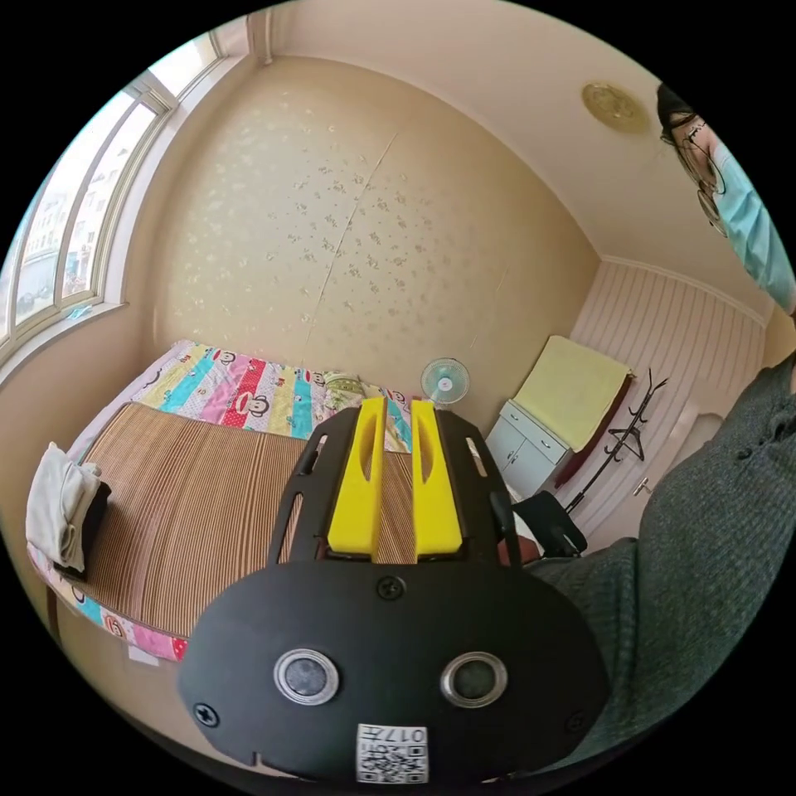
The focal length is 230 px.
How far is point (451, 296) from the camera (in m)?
2.30
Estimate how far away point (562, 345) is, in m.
2.96
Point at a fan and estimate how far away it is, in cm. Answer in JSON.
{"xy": [444, 380], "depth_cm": 229.2}
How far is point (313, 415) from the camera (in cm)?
162.4
